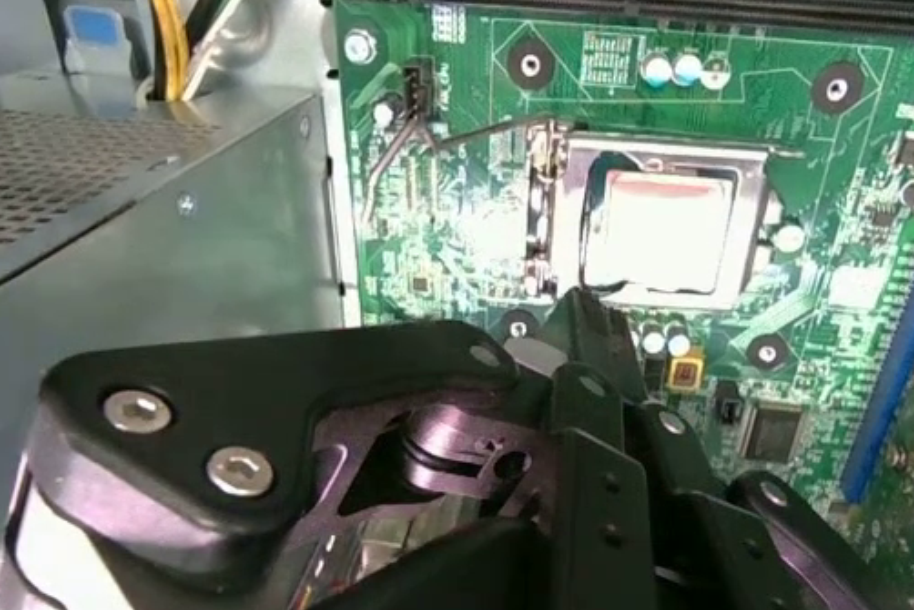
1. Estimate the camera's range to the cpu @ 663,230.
19.2 centimetres
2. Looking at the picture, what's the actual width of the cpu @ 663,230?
3.7 centimetres
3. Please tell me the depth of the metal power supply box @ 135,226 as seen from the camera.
12.3 centimetres
